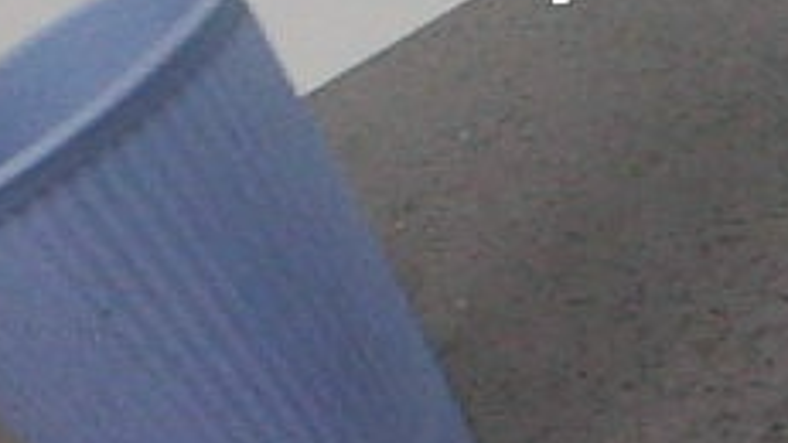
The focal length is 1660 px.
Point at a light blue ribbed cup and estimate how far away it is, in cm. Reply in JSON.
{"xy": [121, 236], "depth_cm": 23.4}
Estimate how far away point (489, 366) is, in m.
0.35
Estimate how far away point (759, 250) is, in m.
0.33
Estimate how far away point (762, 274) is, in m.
0.32
